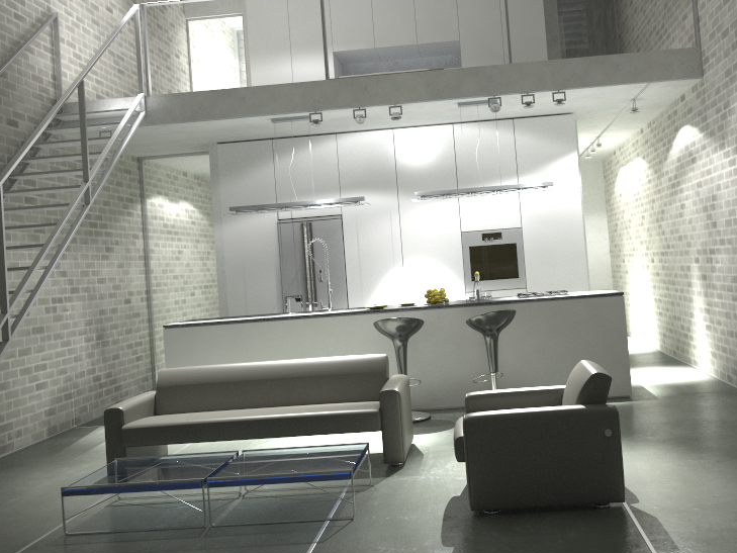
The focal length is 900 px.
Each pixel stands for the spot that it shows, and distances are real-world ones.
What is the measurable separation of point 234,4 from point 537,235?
6.38 metres

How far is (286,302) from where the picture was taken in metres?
10.5

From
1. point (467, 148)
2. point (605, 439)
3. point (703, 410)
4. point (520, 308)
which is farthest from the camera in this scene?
point (467, 148)

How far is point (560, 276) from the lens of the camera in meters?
10.2

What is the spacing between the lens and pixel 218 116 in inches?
359

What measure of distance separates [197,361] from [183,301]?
9.12 ft

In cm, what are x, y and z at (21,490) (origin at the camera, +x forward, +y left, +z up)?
(651, 242, -150)

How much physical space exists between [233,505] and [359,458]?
0.84 m

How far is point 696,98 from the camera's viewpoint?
8.86 meters

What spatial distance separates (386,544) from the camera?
14.8ft

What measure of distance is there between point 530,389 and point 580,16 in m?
8.98

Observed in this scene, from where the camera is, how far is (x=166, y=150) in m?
11.0

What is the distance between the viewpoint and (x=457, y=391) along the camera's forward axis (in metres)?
8.45

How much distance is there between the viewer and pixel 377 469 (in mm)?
6190

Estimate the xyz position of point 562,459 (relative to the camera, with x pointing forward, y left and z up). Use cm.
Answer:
(477, -103, -97)

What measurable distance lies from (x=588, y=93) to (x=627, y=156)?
14.4ft

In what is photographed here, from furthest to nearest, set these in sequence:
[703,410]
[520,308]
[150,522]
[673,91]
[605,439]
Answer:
[673,91] > [520,308] > [703,410] > [150,522] > [605,439]

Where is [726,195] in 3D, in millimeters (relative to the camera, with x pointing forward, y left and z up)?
(8085, -3304, 744)

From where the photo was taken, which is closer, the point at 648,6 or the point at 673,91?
the point at 673,91

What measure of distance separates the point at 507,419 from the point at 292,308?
20.0ft

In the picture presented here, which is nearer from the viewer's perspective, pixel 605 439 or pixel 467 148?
pixel 605 439

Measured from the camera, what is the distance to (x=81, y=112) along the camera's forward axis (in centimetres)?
776

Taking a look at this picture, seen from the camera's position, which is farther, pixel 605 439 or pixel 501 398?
pixel 501 398
